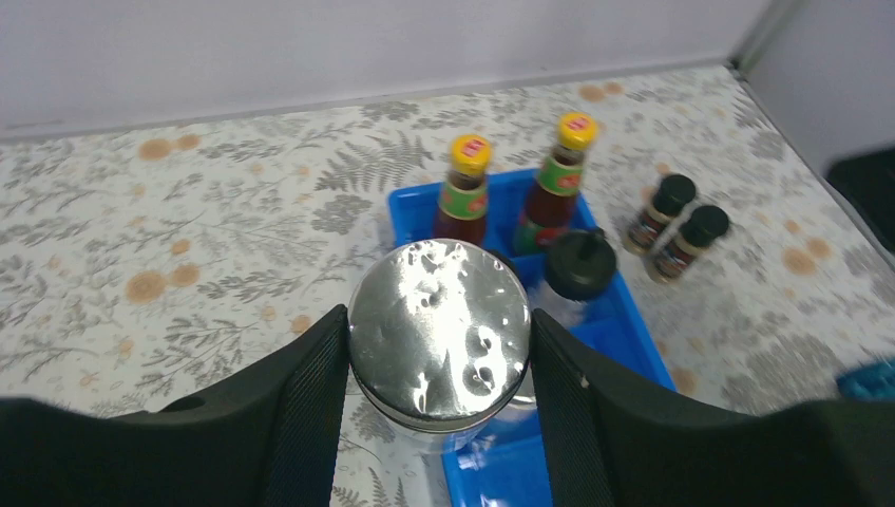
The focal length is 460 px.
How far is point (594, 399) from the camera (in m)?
0.079
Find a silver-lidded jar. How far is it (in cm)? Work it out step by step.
Pixel: (439, 316)
Opposite edges: (371, 403), (507, 267)
Size in pixels = √((507 − 371)² + (403 − 267)²) = 192 px
Actual size ≈ 5.7 cm
Depth = focal length × actual size / size in pixels = 460 × 5.7 / 192 = 13.7 cm
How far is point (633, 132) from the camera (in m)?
0.645
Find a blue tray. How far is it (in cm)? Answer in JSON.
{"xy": [495, 470], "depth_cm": 40.5}
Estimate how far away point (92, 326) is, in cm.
45.4
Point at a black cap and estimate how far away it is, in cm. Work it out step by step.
Pixel: (579, 264)
Opposite edges: (577, 230), (583, 300)
Size in pixels = √((583 − 577)² + (300 − 230)²) = 70 px
Actual size ≈ 6.2 cm
Depth = focal length × actual size / size in pixels = 460 × 6.2 / 70 = 40.7 cm
